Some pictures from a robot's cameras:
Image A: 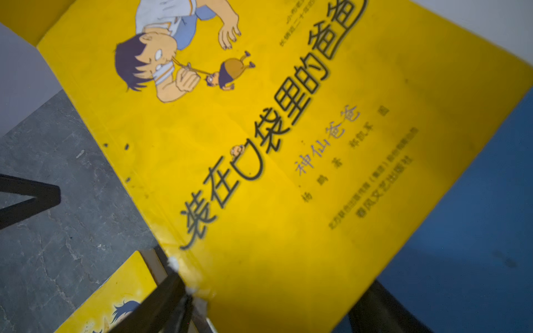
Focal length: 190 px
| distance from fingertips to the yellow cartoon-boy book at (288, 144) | 6.0 cm |
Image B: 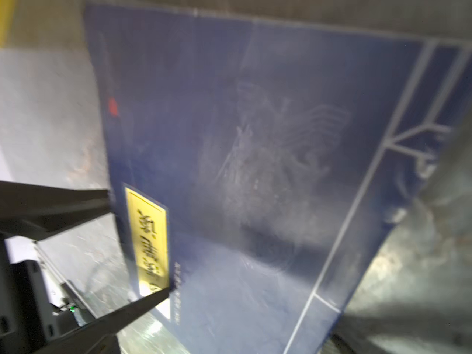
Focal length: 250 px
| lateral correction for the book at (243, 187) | Right 1.0 cm |
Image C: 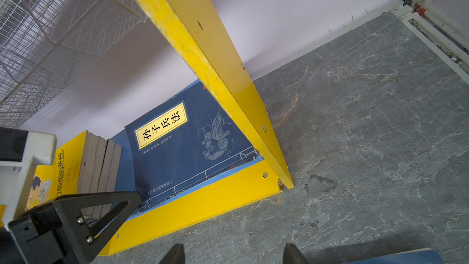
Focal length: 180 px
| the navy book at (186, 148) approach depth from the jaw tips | 16.0 cm |
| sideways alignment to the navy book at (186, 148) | Left 6.1 cm |
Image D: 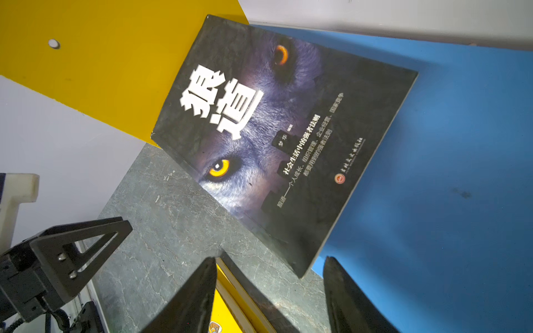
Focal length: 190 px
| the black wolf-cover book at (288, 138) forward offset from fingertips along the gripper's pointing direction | 7.5 cm |
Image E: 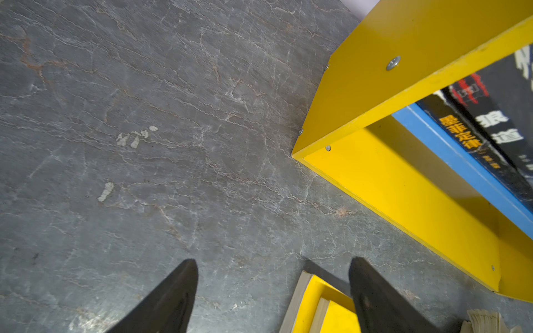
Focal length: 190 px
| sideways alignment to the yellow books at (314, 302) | Right 5.1 cm |
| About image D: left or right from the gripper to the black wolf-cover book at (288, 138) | Right |
